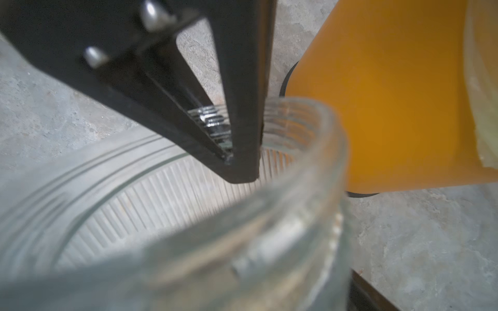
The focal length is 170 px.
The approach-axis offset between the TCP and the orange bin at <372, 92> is 3.5 in.
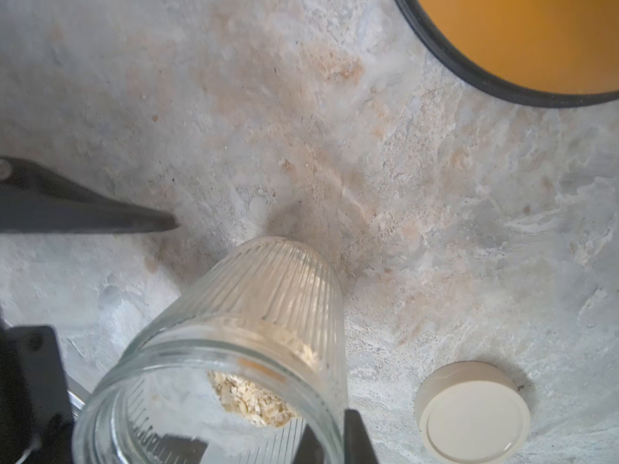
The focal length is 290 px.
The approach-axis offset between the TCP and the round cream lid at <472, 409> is 3.4 in.
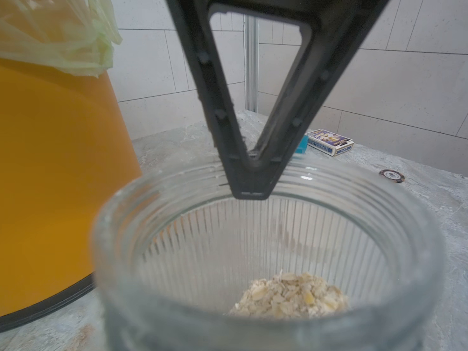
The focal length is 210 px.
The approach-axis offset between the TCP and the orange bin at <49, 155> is 3.4 in.
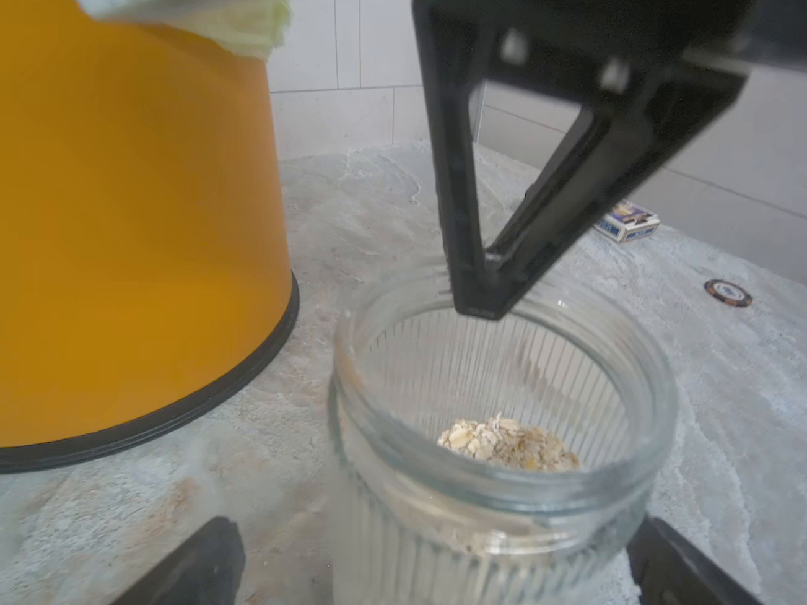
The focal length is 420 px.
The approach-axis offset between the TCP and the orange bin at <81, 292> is 3.4 in.
